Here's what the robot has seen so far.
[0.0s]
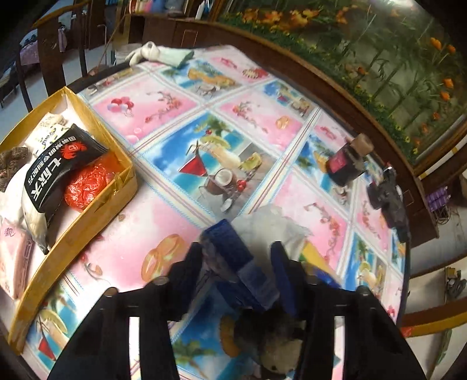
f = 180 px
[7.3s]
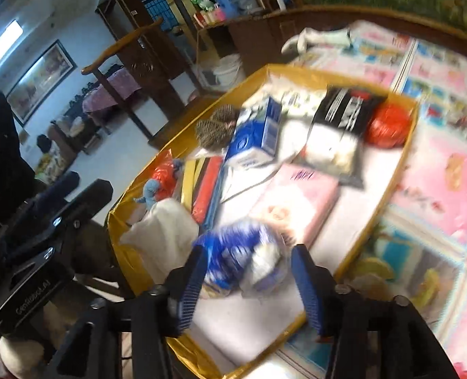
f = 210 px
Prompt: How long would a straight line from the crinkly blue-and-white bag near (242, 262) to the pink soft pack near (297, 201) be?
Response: 58 millimeters

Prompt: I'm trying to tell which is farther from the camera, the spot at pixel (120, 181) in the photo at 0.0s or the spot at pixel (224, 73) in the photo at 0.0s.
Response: the spot at pixel (224, 73) in the photo at 0.0s

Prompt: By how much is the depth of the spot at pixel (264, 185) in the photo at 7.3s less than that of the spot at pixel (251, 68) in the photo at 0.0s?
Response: 213 millimeters

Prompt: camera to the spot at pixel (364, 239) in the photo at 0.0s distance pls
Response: 262 millimeters

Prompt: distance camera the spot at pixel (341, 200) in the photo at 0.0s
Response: 277 millimeters

